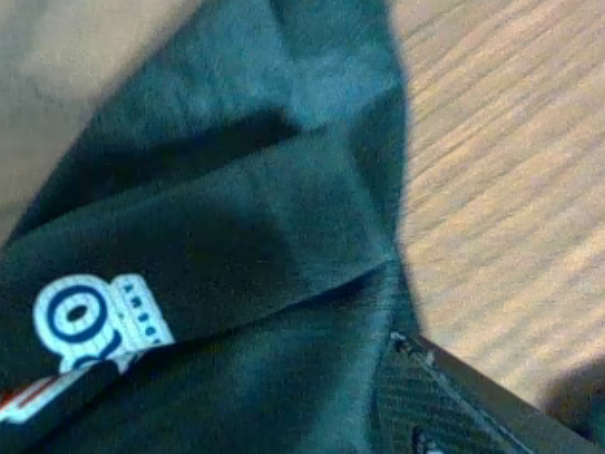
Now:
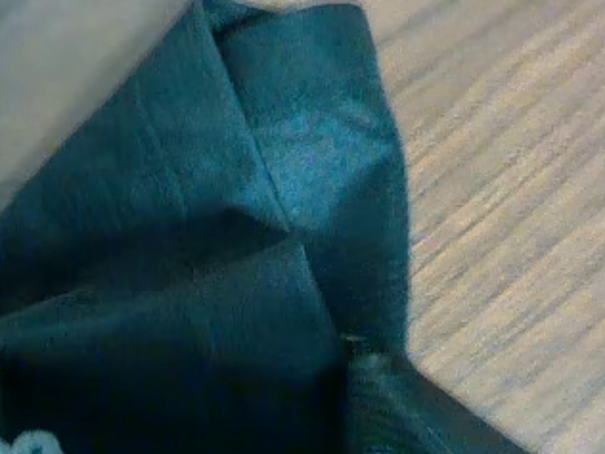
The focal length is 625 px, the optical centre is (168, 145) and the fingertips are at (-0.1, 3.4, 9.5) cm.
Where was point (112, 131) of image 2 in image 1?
[180, 61]
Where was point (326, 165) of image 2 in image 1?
[349, 90]
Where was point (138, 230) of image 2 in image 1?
[200, 137]
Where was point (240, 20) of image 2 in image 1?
out of view
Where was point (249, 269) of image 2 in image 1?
[298, 159]
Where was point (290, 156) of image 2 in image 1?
[321, 82]
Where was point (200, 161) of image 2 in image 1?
[251, 84]
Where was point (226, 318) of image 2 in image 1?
[282, 194]
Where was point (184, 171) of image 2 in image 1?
[239, 91]
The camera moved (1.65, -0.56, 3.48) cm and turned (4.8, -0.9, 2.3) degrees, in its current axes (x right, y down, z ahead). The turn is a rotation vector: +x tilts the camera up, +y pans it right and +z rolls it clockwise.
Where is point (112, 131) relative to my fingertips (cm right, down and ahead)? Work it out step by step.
Match in image 1: (180, 61)
Lens distortion: small
Without the rotation = (180, 61) rotated by (-4.8, 0.9, -2.3) degrees = (187, 113)
Parallax in x = 187 - 112 = 75 px
Pixels from centre = 187 - 168 = 19 px
Depth = (focal length * move right - pixels from centre * move ahead) / parallax = (625 * 1.65 - 19 * 3.48) / 75 = (1031.25 - 66.12) / 75 = 965.13 / 75 = 12.9 cm
Right of the camera = (x - centre x) * depth / focal length = (112 - 168) * 12.9 / 625 = -1.2 cm
Down from the camera = (y - centre y) * depth / focal length = (131 - 145) * 12.9 / 625 = -0.3 cm
Offset = (right, down, depth) - fingertips = (-1.2, -0.3, 12.9) - (-0.1, 3.4, 9.5) = (-1.1, -3.7, 3.4) cm
Between the fingers? no
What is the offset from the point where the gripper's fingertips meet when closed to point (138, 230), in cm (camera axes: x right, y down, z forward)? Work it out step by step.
Match in image 1: (200, 137)
Lens distortion: small
Without the rotation = (200, 137) rotated by (-4.8, 0.9, -2.3) degrees = (211, 188)
Parallax in x = 211 - 138 = 73 px
Pixels from centre = 211 - 168 = 43 px
Depth = (focal length * move right - pixels from centre * move ahead) / parallax = (625 * 1.65 - 43 * 3.48) / 73 = (1031.25 - 149.64) / 73 = 881.61 / 73 = 12.1 cm
Right of the camera = (x - centre x) * depth / focal length = (138 - 168) * 12.1 / 625 = -0.6 cm
Down from the camera = (y - centre y) * depth / focal length = (230 - 145) * 12.1 / 625 = 1.6 cm
Offset = (right, down, depth) - fingertips = (-0.6, 1.6, 12.1) - (-0.1, 3.4, 9.5) = (-0.5, -1.8, 2.6) cm
Between the fingers? no
